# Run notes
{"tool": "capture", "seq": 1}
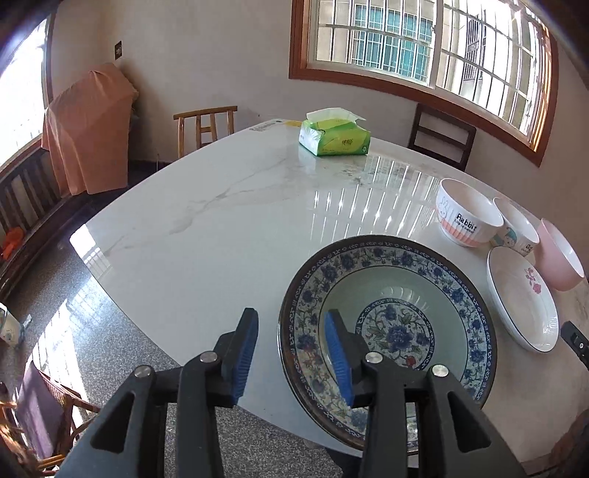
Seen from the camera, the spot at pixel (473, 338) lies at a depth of 142 mm.
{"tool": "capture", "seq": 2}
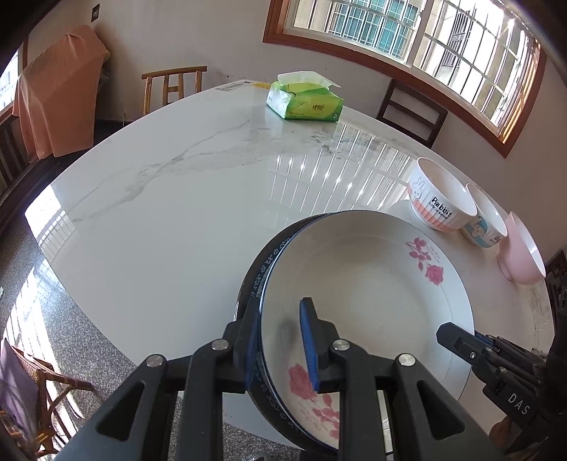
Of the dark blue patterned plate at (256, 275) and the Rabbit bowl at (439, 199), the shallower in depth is the dark blue patterned plate.
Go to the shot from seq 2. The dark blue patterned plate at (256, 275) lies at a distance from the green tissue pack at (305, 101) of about 358 mm.
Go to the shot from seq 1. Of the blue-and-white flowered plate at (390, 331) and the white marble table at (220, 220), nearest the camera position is the blue-and-white flowered plate.
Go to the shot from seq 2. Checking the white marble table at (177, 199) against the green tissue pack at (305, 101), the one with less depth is the white marble table.
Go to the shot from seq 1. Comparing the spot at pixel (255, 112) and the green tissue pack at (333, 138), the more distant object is the spot at pixel (255, 112).
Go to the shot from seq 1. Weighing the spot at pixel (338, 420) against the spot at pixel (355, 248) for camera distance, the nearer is the spot at pixel (338, 420).
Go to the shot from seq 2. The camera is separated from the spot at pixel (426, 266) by 159 mm.
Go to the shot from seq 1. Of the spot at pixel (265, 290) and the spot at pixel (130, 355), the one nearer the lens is the spot at pixel (265, 290).
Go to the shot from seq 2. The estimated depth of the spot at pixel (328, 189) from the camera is 254 mm.
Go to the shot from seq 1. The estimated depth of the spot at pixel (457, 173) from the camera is 483 mm.
